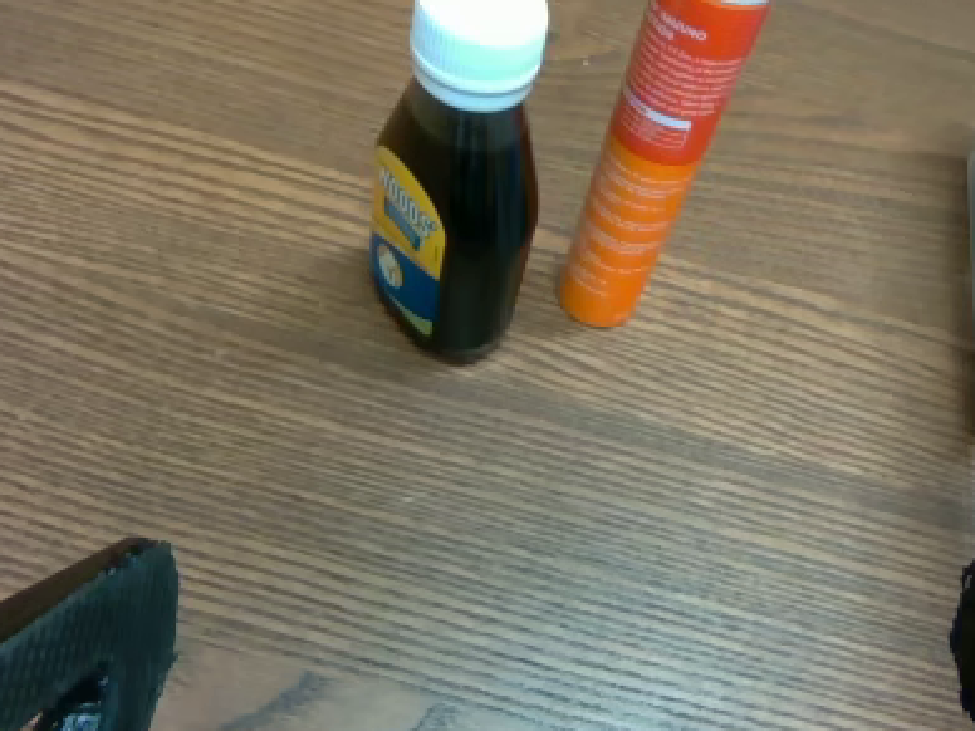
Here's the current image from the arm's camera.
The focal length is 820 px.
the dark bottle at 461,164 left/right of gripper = left
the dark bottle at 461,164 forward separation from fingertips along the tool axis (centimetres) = 11.9
